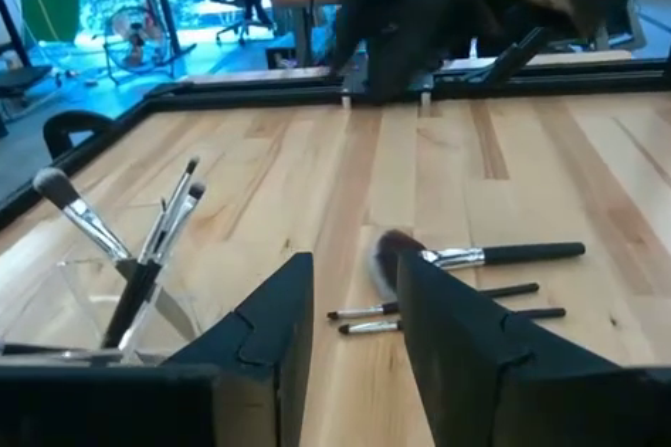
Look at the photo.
What about the silver ferrule located at (471, 256), within 100 mm of the jaw tips?
No.

